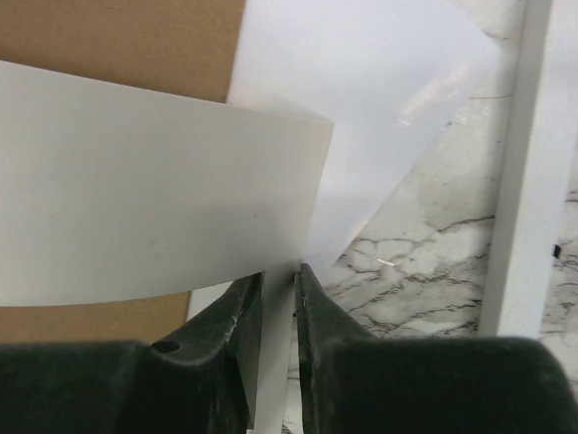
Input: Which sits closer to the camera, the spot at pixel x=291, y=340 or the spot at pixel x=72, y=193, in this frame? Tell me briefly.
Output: Going with the spot at pixel x=72, y=193.
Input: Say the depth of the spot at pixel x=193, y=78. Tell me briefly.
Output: Roughly 13.6 centimeters.
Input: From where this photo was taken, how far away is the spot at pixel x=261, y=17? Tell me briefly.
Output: 13.2 centimeters or so.
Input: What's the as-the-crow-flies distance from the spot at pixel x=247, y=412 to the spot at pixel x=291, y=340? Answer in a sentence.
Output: It's about 6.9 centimeters.
